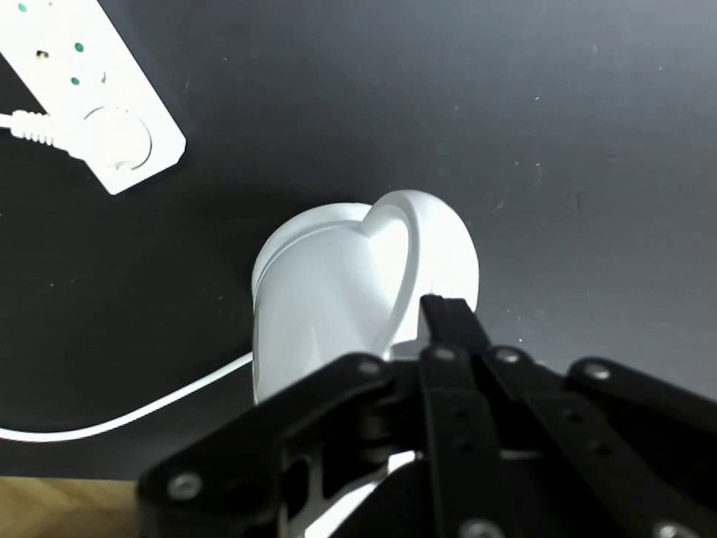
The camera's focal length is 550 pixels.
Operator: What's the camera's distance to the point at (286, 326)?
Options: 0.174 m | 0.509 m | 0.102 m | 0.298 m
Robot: 0.298 m
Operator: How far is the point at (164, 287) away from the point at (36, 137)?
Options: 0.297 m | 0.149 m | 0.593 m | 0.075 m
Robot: 0.149 m
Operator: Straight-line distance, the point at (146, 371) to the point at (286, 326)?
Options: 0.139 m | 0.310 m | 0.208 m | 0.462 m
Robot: 0.208 m
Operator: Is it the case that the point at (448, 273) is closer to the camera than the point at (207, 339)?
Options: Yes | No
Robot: Yes
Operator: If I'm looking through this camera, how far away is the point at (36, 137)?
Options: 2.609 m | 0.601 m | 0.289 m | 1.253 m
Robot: 0.289 m
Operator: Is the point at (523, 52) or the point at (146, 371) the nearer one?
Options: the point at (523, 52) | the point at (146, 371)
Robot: the point at (523, 52)
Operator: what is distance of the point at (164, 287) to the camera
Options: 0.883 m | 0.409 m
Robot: 0.409 m
